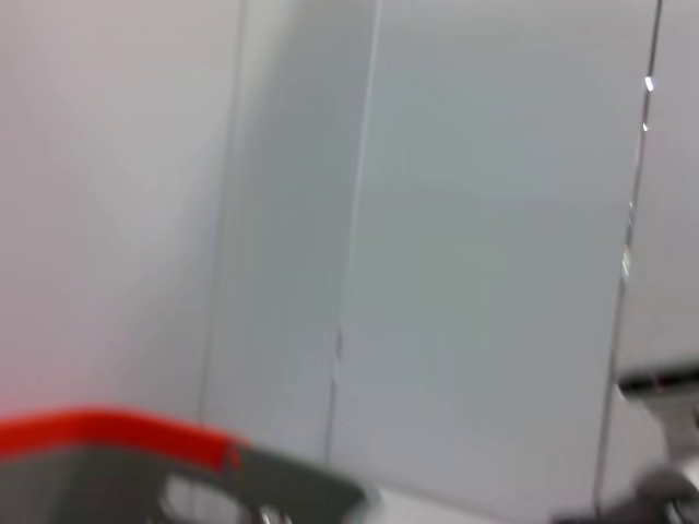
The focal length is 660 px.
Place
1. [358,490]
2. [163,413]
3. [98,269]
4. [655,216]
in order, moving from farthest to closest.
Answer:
[655,216] → [163,413] → [98,269] → [358,490]

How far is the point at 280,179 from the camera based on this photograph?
793 millimetres

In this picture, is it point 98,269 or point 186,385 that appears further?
point 186,385

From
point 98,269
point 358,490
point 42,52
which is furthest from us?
point 98,269

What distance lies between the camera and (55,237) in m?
0.50

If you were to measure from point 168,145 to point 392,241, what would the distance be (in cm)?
48.4

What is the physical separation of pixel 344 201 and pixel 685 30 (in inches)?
19.75

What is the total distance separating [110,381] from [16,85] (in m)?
0.25

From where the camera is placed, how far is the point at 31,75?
1.531 ft

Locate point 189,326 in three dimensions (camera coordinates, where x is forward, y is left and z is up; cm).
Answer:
(66.1, 15.2, -6.0)

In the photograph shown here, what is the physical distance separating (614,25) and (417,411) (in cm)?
60.8

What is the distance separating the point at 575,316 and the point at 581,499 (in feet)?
0.82

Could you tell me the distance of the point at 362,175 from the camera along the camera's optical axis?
3.403 ft

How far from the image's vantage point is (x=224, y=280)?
0.71 m

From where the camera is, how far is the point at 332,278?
0.96m

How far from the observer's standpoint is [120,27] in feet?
1.76

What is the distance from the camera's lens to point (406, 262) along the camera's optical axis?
3.320 ft

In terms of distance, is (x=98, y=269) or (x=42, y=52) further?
(x=98, y=269)

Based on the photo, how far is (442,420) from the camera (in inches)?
39.01

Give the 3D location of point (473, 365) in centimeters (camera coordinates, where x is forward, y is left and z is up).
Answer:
(97.6, -19.1, -14.5)

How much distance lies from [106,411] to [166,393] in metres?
0.13

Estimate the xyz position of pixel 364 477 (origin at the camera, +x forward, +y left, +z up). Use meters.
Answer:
(1.000, -0.032, -0.317)

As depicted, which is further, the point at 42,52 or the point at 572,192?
the point at 572,192
